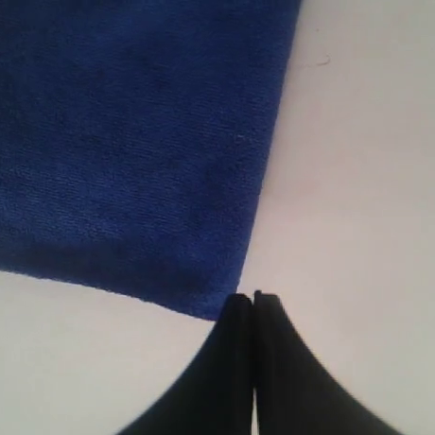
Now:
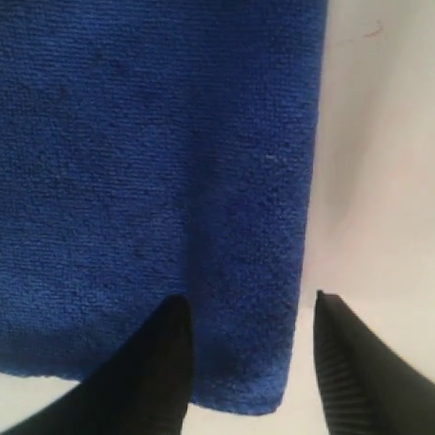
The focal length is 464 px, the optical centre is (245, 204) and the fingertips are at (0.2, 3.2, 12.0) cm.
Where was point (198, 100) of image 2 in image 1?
[195, 92]
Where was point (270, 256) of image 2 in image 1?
[232, 206]
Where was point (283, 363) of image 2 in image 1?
[231, 283]
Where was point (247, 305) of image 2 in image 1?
[211, 239]
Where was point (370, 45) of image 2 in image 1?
[320, 71]
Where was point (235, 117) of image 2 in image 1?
[220, 106]
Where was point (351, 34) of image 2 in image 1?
[308, 61]
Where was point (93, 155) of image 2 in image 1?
[115, 121]
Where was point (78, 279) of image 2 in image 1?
[90, 210]
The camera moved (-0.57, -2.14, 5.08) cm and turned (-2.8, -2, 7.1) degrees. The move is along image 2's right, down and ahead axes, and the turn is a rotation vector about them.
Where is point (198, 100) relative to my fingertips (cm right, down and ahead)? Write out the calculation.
In image 1: (195, 92)
Lens distortion: small
Corrected for the turn = (195, 92) rotated by (2.8, 2, -7.1) degrees = (196, 74)
Disparity in y = 74 - 100 = -26 px
Pixels from centre = 74 - 204 = -130 px
Depth = (focal length * move down - pixels from centre * move ahead) / disparity = (464 * (-2.14) - (-130) * 5.08) / (-26) = (-992.96 - (-660.4)) / (-26) = -332.56 / (-26) = 12.8 cm
Right of the camera = (x - centre x) * depth / focal length = (198 - 245) * 12.8 / 464 = -1.3 cm
Down from the camera = (y - centre y) * depth / focal length = (100 - 204) * 12.8 / 464 = -2.9 cm
From the fingertips = (right, down, depth) - fingertips = (-1.3, -2.9, 12.8) - (0.2, 3.2, 12.0) = (-1.5, -6.1, 0.8) cm
Would closing now pinch that exact spot? no
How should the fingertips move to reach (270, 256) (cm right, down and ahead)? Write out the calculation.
In image 1: (232, 206)
Lens distortion: small
Corrected for the turn = (232, 206) rotated by (2.8, 2, -7.1) degrees = (247, 184)
Disparity in y = 184 - 256 = -72 px
Pixels from centre = 184 - 204 = -20 px
Depth = (focal length * move down - pixels from centre * move ahead) / disparity = (464 * (-2.14) - (-20) * 5.08) / (-72) = (-992.96 - (-101.6)) / (-72) = -891.36 / (-72) = 12.4 cm
Right of the camera = (x - centre x) * depth / focal length = (270 - 245) * 12.4 / 464 = 0.7 cm
Down from the camera = (y - centre y) * depth / focal length = (256 - 204) * 12.4 / 464 = 1.4 cm
From the fingertips = (right, down, depth) - fingertips = (0.7, 1.4, 12.4) - (0.2, 3.2, 12.0) = (0.5, -1.8, 0.4) cm
Would closing now pinch that exact spot? maybe
